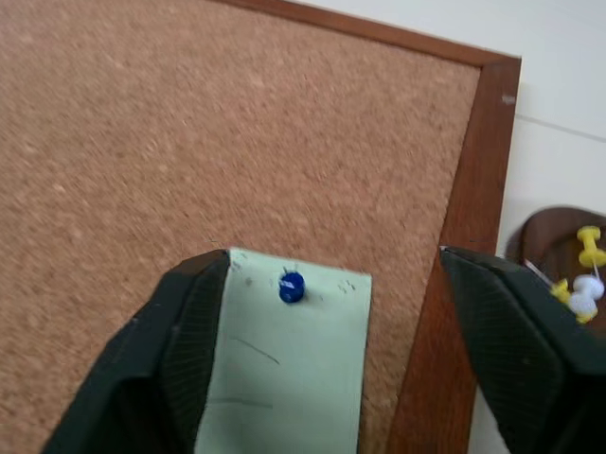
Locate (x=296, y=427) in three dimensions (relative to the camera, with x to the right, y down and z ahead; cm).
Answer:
(-0.1, 4.8, 8.8)

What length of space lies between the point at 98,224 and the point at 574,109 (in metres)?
0.23

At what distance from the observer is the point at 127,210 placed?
4.88 inches

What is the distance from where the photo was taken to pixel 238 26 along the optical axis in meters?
0.20

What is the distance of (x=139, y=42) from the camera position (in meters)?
0.18

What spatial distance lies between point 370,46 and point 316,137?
7.9 centimetres

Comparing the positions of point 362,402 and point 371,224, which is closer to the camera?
point 362,402

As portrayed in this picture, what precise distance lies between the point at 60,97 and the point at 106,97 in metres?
0.02

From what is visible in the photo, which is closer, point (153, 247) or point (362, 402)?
point (362, 402)

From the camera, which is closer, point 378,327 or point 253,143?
point 378,327

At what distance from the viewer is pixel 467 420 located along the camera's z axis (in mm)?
90

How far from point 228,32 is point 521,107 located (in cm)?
15.7

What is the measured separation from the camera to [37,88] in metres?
0.16

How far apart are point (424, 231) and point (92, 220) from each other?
11.0cm

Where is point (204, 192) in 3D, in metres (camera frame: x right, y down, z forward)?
(-0.033, -0.013, 0.130)

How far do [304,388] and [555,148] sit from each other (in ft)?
0.54

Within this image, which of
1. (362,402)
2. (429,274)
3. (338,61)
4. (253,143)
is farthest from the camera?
(338,61)

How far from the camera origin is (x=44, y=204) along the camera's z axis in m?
0.12

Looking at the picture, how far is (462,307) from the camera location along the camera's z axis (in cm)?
9.3

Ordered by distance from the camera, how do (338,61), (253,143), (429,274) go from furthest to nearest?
1. (338,61)
2. (253,143)
3. (429,274)

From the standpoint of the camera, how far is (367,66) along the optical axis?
7.14 inches

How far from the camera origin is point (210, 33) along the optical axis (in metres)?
0.19

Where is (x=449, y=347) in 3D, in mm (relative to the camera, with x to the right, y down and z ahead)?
(41, 32, 100)
